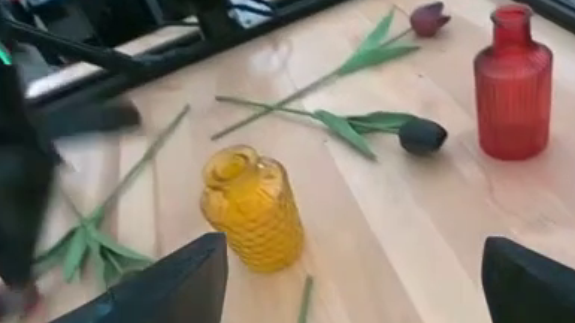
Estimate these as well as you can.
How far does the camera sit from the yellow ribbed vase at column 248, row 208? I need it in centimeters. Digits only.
35.5
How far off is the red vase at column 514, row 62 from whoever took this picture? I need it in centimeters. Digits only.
36.7
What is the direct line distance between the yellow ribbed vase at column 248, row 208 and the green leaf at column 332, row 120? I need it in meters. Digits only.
0.198
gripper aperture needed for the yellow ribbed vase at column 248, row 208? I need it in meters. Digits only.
0.065
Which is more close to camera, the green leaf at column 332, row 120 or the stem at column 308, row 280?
stem
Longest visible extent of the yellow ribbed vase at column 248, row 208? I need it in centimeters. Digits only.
10.7
